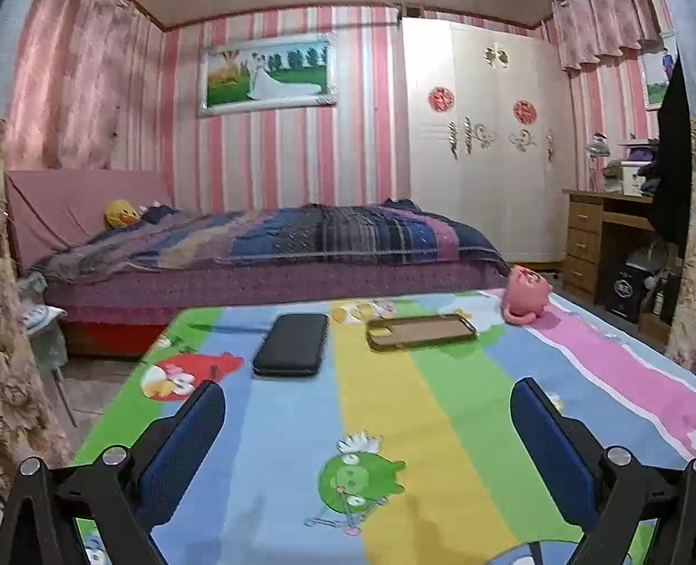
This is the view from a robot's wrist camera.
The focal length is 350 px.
Prompt: Measure the straight-line distance from the surface at 396,469 to the surface at 275,248.
(A) 111 centimeters (B) 159 centimeters
Response: (A) 111 centimeters

Prompt: Find how much deeper the surface at 523,262 is than the surface at 396,469 in this image.
(A) 692 centimeters (B) 415 centimeters (C) 149 centimeters (D) 249 centimeters
Response: (D) 249 centimeters

Prompt: What's the camera's distance to the surface at 415,373?
(A) 22 centimeters (B) 39 centimeters (C) 13 centimeters
Response: (B) 39 centimeters

Prompt: How much farther off is the surface at 391,13 than the surface at 275,248?
(A) 51 centimeters (B) 236 centimeters (C) 142 centimeters (D) 85 centimeters
Response: (C) 142 centimeters

Prompt: What's the depth to the surface at 418,122?
(A) 244 centimeters (B) 463 centimeters
Response: (A) 244 centimeters

Prompt: Give the depth of the surface at 560,265 relative to the camera.
(A) 581 centimeters (B) 271 centimeters
Response: (B) 271 centimeters

